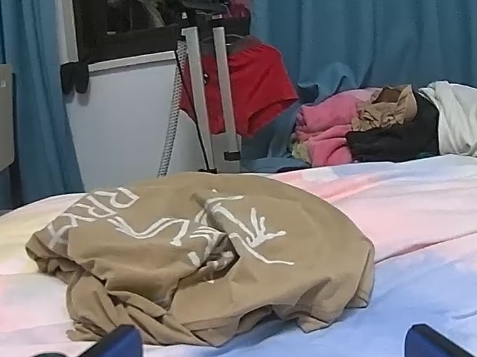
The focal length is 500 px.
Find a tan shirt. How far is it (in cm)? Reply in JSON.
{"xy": [192, 258], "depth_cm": 45.6}
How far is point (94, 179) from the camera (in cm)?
197.0
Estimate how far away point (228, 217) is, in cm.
48.8
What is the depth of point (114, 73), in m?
1.852
